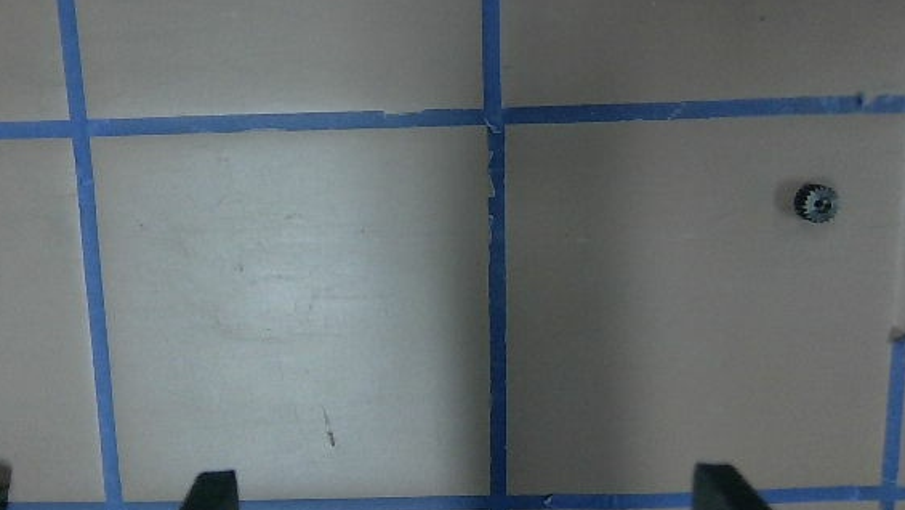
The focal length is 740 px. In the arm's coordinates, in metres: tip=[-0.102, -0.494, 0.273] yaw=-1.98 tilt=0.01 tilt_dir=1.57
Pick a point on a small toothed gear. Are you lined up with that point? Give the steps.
Small toothed gear: pixel (817, 204)
Spot straight below the gripper: (433, 256)
Offset right in the picture: about 0.223 m
Offset up in the picture: about 0.028 m
Picture right, in the arm's axes = (cos(yaw), sin(yaw)) = (cos(-1.98), sin(-1.98)) = (-0.398, -0.917)
Picture up, in the arm's axes = (-sin(yaw), cos(yaw)) = (0.917, -0.398)
Move = offset right * picture right + offset up * picture up = 0.223 * (-0.398, -0.917) + 0.028 * (0.917, -0.398) = (-0.063, -0.216) m
Goal = tip + move = (-0.102, -0.494) + (-0.063, -0.216) = (-0.165, -0.710) m
Length of the move = sqrt((-0.063)^2 + (-0.216)^2) = 0.225 m
Lined up (within 0.02 m)? 0.225 >= 0.02, so no
